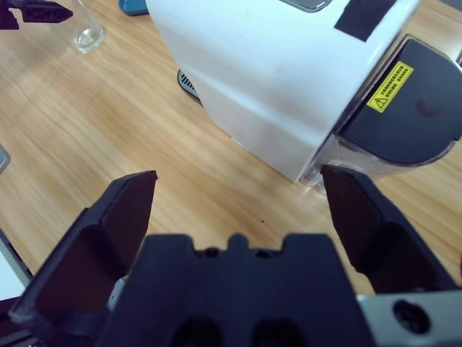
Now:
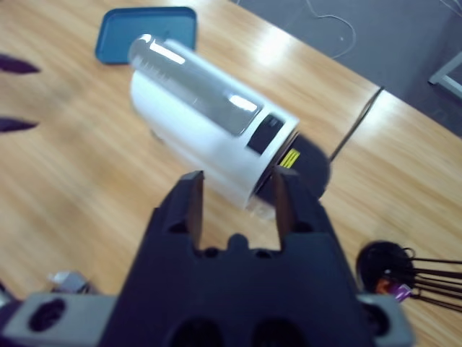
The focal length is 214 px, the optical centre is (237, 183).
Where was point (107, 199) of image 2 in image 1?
[131, 167]
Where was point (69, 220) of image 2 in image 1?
[90, 190]
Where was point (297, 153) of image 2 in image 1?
[409, 69]
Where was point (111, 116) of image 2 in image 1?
[135, 71]
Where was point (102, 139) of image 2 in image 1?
[125, 99]
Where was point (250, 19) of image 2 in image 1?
out of view
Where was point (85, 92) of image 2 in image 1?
[108, 47]
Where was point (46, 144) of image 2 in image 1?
[68, 107]
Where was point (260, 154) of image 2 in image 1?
[362, 42]
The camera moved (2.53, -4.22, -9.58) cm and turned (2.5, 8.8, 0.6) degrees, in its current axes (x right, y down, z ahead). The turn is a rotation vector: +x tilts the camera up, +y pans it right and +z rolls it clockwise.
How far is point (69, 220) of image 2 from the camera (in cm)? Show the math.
Same point in image 1: (90, 190)
Lens distortion: small
With the camera's turn undone = (90, 190) rotated by (-2.5, -8.8, -0.6) degrees = (35, 203)
Parallax in x = 35 - 69 = -34 px
Pixels from centre = 35 - 237 = -202 px
Depth = (focal length * move right - pixels from centre * move ahead) / parallax = (214 * 2.53 - (-202) * (-9.58)) / (-34) = (541.42 - 1935.16) / (-34) = -1393.74 / (-34) = 41.0 cm
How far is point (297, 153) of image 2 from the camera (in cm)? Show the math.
Same point in image 1: (409, 69)
Lens distortion: small
With the camera's turn undone = (409, 69) rotated by (-2.5, -8.8, -0.6) degrees = (357, 90)
Parallax in y = 90 - 153 = -63 px
Pixels from centre = 90 - 183 = -93 px
Depth = (focal length * move down - pixels from centre * move ahead) / parallax = (214 * (-4.22) - (-93) * (-9.58)) / (-63) = (-903.08 - 890.94) / (-63) = -1794.02 / (-63) = 28.5 cm
